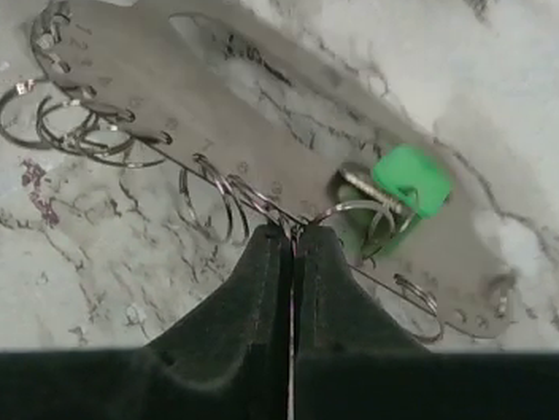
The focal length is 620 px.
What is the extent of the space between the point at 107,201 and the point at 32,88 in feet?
0.157

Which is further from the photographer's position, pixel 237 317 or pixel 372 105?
pixel 372 105

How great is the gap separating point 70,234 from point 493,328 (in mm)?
154

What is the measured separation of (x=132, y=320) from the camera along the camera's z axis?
0.229 meters

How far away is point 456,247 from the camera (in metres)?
0.220

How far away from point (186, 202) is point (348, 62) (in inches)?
3.00

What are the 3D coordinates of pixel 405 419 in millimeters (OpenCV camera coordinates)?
(6, 10, 31)

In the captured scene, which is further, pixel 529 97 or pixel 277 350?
pixel 529 97

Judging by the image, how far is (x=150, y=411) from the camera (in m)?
0.040

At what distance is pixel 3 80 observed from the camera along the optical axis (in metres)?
0.225

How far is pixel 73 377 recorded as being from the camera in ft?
0.111

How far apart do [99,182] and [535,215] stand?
0.157 metres

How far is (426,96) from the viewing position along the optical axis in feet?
0.716

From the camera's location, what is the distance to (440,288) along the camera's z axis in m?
0.216

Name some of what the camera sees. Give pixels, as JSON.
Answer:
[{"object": "keyring", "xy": [231, 128]}]

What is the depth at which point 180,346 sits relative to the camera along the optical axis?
81 mm

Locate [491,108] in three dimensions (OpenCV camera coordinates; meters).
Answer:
(0.076, -0.036, 0.217)
